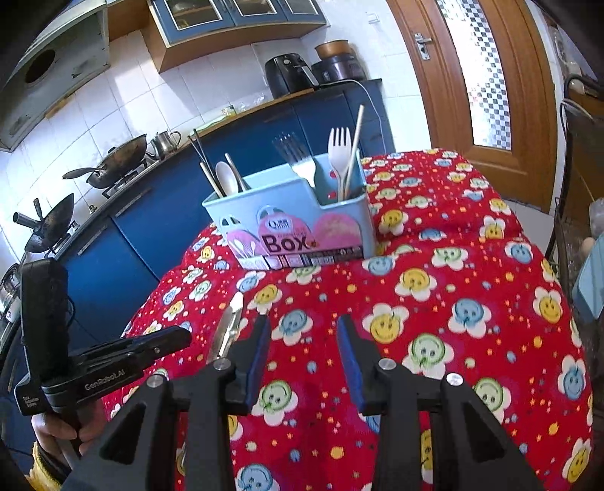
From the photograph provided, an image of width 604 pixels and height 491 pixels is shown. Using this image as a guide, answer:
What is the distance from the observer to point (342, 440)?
121 mm

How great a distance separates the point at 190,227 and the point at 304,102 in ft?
2.445

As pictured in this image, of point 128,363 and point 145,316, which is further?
point 145,316

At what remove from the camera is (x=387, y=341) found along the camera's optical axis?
169 mm

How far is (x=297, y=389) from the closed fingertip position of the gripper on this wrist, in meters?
0.074

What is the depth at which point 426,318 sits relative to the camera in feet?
0.547

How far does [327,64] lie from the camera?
103.7 centimetres

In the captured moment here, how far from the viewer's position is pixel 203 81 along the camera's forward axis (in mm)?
947

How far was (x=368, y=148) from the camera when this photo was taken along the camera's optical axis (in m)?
1.260

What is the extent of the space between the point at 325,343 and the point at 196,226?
0.750 meters

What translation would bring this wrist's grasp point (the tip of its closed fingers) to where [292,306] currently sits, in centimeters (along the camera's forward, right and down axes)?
(10.6, -1.2, 0.9)

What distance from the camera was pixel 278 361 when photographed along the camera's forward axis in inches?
7.52

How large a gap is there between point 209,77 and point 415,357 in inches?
61.20

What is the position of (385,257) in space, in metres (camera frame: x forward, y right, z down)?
(0.237, 0.088, -0.005)

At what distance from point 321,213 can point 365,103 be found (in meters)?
1.331

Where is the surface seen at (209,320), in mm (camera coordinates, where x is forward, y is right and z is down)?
(266, -116, 72)

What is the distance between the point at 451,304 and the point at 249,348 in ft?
0.547

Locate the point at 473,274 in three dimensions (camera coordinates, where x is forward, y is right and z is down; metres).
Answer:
(0.176, 0.162, 0.011)

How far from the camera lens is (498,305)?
143mm

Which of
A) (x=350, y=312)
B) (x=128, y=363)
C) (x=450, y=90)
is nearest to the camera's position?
(x=128, y=363)

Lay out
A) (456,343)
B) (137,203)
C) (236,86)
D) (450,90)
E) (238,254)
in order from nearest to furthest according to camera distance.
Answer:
(456,343), (238,254), (137,203), (450,90), (236,86)

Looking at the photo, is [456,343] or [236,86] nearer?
[456,343]

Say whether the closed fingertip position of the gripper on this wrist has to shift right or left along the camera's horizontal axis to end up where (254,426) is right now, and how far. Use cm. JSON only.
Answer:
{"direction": "left", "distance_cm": 4.0}

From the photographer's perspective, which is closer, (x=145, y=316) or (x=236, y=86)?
(x=145, y=316)

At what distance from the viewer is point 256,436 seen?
141 millimetres

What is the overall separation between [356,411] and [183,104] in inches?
57.50

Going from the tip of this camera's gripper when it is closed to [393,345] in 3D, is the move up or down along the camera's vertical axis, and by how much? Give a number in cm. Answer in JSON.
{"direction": "down", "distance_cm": 2.9}
